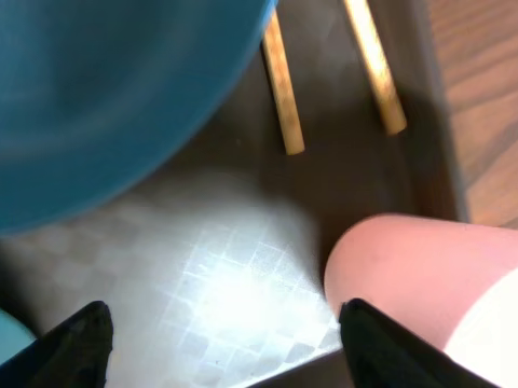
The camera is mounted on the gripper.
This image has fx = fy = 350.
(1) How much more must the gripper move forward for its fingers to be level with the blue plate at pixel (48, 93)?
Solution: 2.5 inches
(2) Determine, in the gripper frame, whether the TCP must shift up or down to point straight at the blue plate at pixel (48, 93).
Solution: Up
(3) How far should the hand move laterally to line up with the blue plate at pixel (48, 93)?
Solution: Left 2.6 inches
